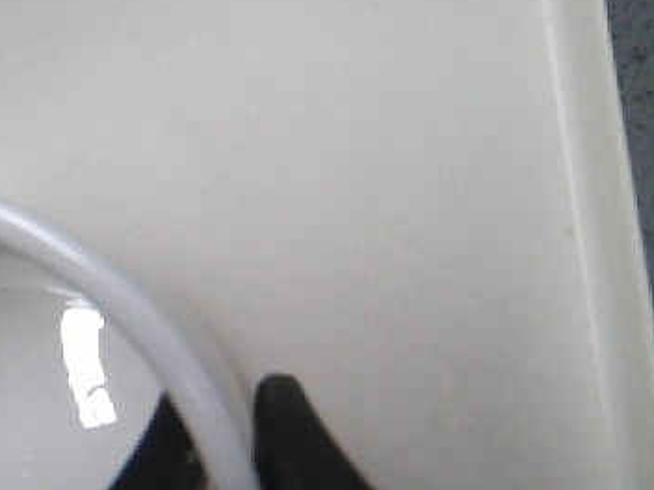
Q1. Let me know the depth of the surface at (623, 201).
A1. ~223 millimeters.

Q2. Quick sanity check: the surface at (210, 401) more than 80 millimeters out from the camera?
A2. Yes.

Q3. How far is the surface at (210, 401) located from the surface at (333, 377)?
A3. ~111 millimeters.

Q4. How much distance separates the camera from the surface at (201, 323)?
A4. ~207 millimeters.

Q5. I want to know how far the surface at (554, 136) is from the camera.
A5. ~230 millimeters.

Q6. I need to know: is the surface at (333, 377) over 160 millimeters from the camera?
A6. Yes.

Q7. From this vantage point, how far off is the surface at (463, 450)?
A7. ~219 millimeters.

